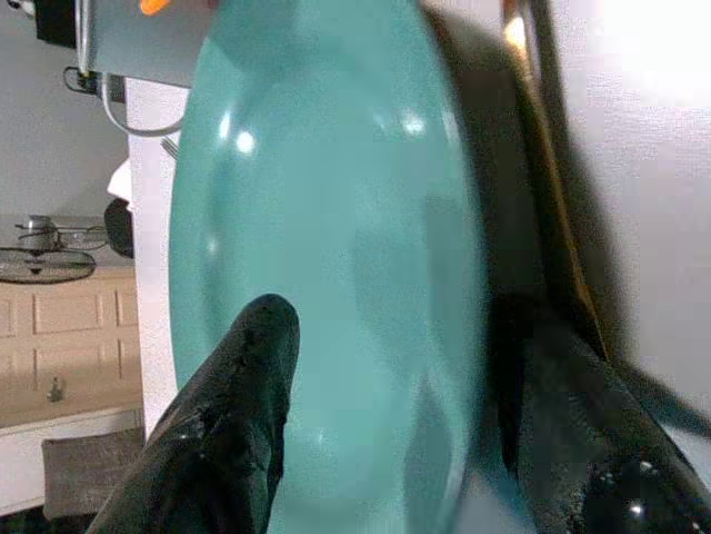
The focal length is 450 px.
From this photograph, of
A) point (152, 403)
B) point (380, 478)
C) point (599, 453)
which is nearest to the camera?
point (599, 453)

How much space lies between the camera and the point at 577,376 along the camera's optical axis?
69 millimetres

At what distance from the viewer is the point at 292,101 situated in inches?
6.44

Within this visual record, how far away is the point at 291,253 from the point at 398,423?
81 millimetres

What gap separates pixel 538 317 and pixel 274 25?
0.411 feet

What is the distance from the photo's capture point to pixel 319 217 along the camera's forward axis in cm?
15.6

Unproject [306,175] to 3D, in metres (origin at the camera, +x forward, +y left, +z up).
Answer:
(0.162, 0.018, 0.031)

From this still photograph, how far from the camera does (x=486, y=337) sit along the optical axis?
7.8 cm

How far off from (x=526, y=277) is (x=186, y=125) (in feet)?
0.587

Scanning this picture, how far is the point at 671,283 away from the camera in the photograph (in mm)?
75

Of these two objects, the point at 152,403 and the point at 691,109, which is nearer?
the point at 691,109

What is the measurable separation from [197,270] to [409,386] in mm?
150

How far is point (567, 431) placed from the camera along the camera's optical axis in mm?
67

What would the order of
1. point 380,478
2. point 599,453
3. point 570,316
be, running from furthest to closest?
point 380,478, point 570,316, point 599,453

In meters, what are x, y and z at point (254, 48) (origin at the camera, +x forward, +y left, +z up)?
(0.165, 0.038, 0.079)

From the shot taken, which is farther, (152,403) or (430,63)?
(152,403)

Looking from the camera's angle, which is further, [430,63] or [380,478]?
[380,478]

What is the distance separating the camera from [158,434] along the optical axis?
6.3cm

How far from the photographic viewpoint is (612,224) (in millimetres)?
81

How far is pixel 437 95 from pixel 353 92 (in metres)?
0.057

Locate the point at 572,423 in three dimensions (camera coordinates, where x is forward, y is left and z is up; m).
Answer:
(0.066, -0.032, -0.024)

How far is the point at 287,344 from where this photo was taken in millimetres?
89

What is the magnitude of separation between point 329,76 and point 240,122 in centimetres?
7.3
